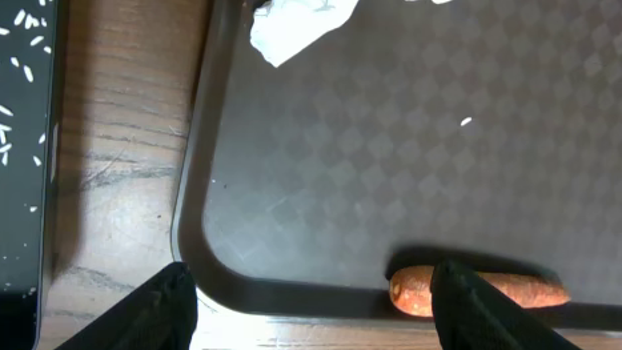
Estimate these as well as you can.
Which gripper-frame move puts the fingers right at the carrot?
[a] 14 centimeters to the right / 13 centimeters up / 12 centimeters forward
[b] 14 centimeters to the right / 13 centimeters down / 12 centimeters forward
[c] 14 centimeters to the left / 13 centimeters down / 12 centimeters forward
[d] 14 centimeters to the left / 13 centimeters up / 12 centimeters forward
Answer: b
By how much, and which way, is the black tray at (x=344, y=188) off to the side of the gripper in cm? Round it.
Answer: 2 centimeters to the right
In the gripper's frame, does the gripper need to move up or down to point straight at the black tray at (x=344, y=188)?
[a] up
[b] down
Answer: b
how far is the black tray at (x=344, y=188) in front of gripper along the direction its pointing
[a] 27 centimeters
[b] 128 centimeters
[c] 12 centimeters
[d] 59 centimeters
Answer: c
